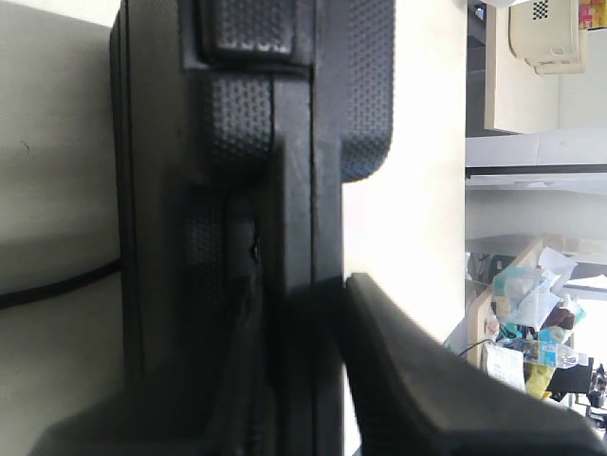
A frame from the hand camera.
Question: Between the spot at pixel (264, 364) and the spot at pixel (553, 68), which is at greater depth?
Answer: The spot at pixel (553, 68)

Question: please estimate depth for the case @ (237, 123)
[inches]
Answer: 3.6 inches

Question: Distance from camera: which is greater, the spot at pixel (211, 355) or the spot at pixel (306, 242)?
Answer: The spot at pixel (306, 242)

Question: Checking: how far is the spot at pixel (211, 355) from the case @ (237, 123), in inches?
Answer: 1.7 inches

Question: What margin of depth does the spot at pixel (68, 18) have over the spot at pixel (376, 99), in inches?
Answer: 5.0 inches

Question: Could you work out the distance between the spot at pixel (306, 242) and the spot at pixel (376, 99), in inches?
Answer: 1.4 inches

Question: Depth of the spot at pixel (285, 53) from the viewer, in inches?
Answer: 3.6 inches

